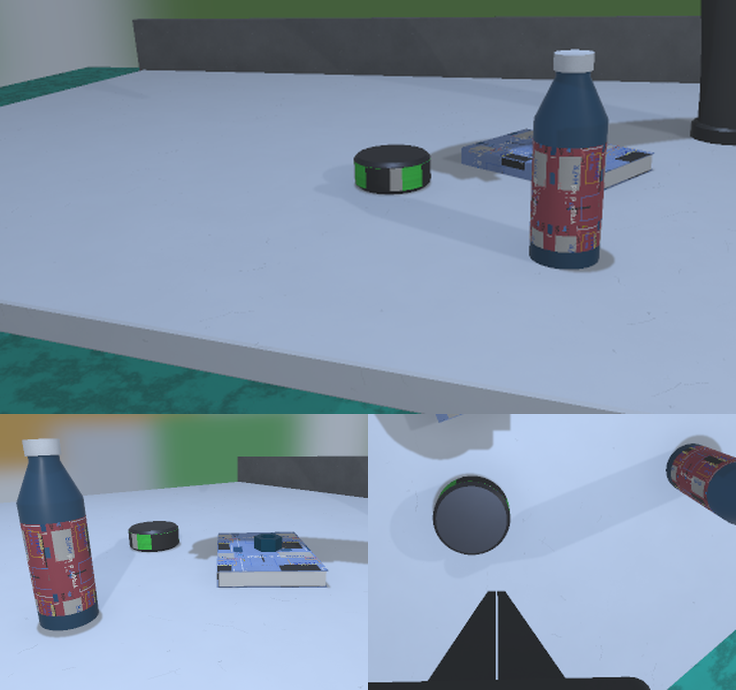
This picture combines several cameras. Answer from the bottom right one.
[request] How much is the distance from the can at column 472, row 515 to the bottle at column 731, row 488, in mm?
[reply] 255
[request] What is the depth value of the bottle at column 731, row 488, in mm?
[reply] 396
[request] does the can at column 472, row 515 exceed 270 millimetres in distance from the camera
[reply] yes
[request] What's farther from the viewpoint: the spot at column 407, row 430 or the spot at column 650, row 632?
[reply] spot at column 650, row 632
